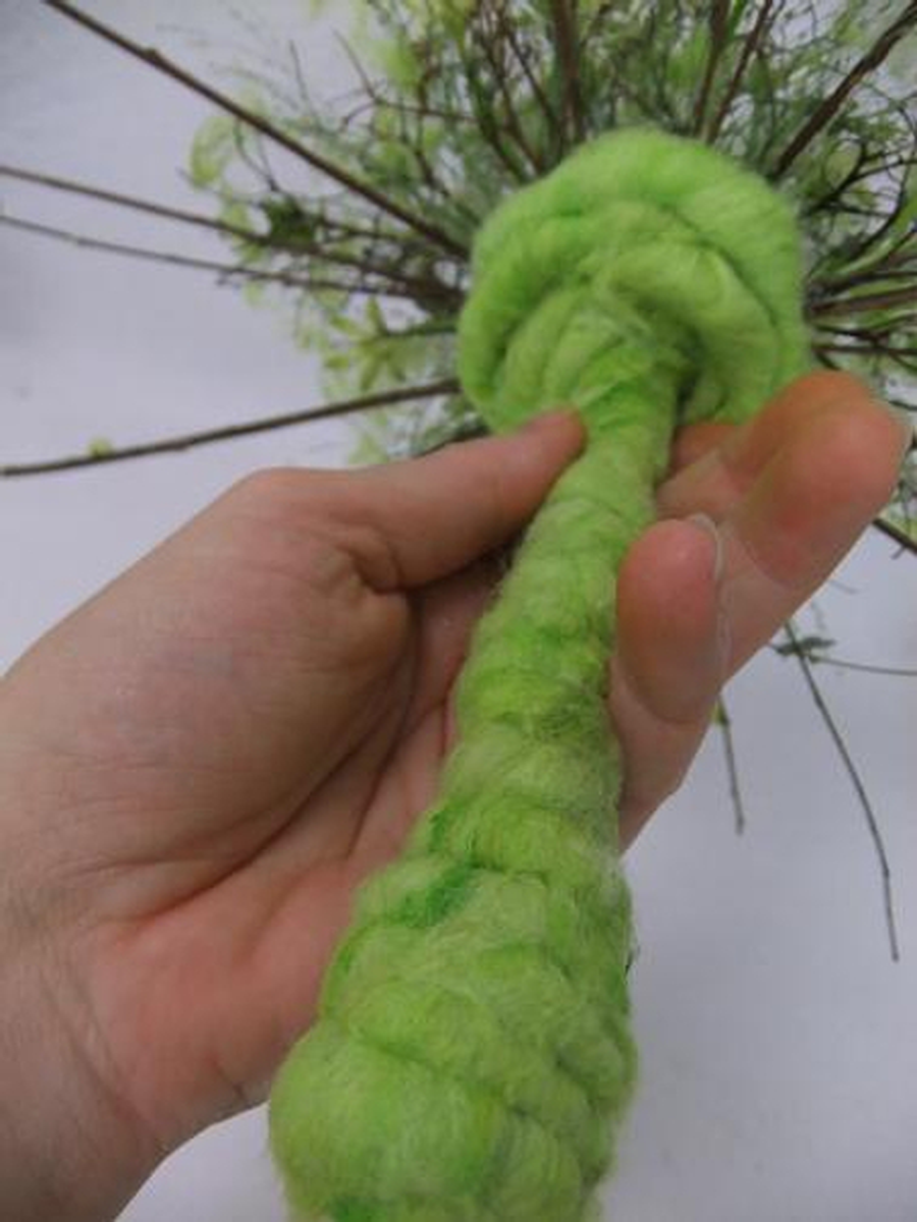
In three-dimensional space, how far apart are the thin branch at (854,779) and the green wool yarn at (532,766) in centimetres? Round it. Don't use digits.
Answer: Seventeen centimetres.
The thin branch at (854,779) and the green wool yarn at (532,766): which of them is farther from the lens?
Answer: The thin branch.
